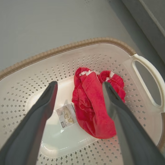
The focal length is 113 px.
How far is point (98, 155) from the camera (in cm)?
25.6
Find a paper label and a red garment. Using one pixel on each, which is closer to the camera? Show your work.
Paper label: pixel (66, 117), depth ~ 32.4 cm
Red garment: pixel (90, 103), depth ~ 28.3 cm
Compare the depths: 28.3 < 32.4
Closer: red garment
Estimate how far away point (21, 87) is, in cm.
23.0
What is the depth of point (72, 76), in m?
0.331
